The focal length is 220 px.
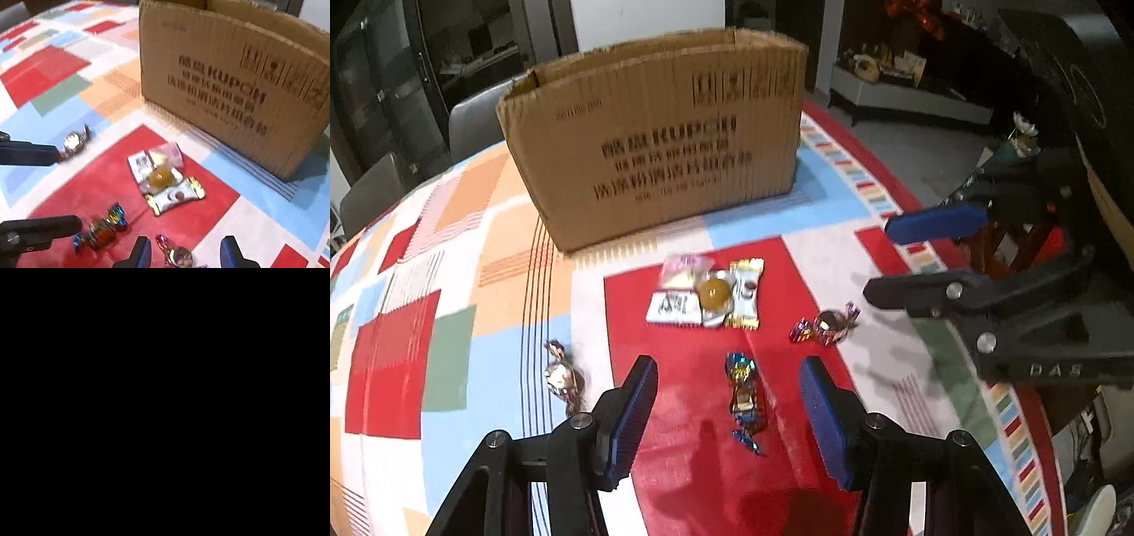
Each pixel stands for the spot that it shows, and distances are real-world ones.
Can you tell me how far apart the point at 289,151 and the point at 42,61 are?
1.801 ft

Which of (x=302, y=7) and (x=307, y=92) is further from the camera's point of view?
(x=302, y=7)

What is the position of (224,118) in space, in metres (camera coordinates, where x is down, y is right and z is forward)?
(-0.018, 0.067, 0.247)

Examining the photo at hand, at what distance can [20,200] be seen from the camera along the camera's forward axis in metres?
0.23

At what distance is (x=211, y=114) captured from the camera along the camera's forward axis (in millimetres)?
258

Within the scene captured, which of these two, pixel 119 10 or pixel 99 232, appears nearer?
pixel 99 232

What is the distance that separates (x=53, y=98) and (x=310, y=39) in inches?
16.22

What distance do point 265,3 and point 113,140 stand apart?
574mm

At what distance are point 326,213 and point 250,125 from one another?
0.470ft

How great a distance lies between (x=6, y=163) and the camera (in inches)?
5.45

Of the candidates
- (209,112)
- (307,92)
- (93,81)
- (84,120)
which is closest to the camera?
(307,92)

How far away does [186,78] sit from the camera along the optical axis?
0.834ft

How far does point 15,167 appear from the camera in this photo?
10.43 inches

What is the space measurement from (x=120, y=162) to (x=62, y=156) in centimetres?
8.0

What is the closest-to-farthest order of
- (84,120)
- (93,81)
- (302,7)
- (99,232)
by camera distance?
(99,232)
(84,120)
(93,81)
(302,7)

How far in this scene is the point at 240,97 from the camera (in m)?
0.21

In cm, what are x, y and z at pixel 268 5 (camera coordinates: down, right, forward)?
(-38.6, 27.2, 51.5)

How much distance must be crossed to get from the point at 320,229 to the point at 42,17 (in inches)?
50.31

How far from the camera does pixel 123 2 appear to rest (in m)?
0.83

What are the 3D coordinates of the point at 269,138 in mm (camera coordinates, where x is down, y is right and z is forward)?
(2, 107, 217)

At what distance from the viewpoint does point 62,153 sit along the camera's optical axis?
0.27 m

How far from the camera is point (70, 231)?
0.399 feet

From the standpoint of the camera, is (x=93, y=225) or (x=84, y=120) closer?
(x=93, y=225)
